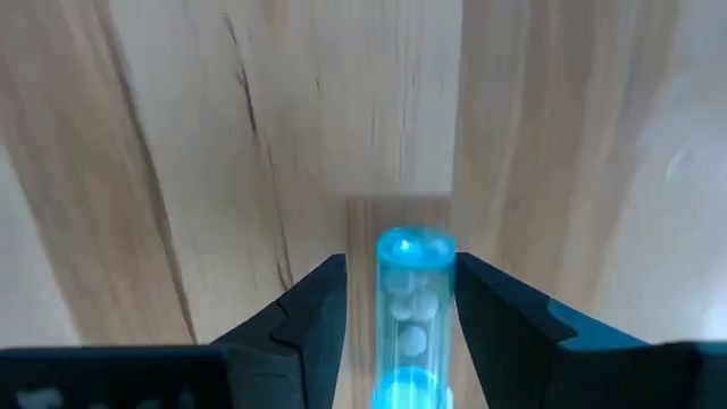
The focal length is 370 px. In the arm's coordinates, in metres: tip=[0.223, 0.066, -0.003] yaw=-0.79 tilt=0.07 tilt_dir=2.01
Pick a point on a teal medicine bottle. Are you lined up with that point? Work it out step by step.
Teal medicine bottle: at (415, 314)
Where the gripper would land: (406, 267)
Error right in the picture ≈ 0.004 m
Error up in the picture ≈ -0.015 m
Picture right, in the arm's axes = (cos(yaw), sin(yaw)) = (cos(-0.79), sin(-0.79)) = (0.704, -0.710)
Picture up, in the arm's axes = (-sin(yaw), cos(yaw)) = (0.710, 0.704)
Move = error right × picture right + error up × picture up = 0.004 × (0.704, -0.710) + (-0.015) × (0.710, 0.704) = (-0.008, -0.013) m
Target = tip + move = (0.223, 0.066) + (-0.008, -0.013) = (0.215, 0.053) m
Distance to move = √((-0.008)² + (-0.013)²) = 0.015 m
Lined up (within 0.02 m)? 0.015 < 0.02, so yes
